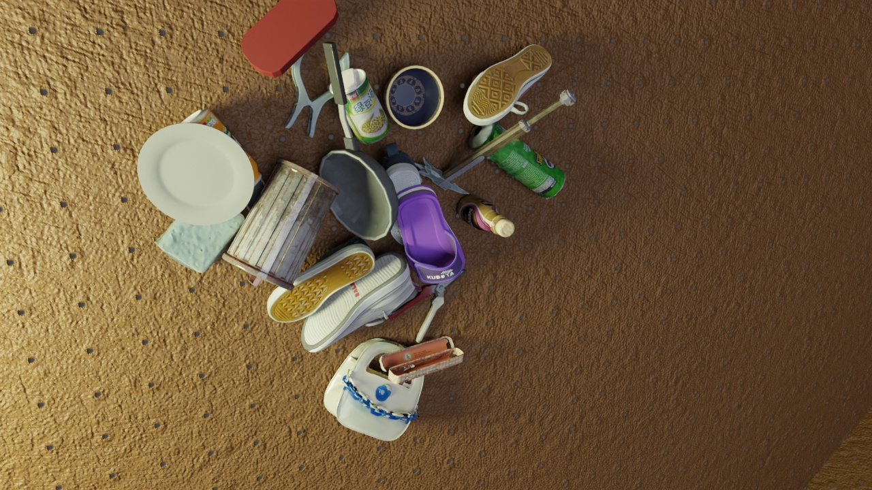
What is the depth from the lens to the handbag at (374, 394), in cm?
131.6
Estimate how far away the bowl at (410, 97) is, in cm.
115.2
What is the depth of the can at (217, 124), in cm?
104.0
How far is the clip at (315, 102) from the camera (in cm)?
110.9
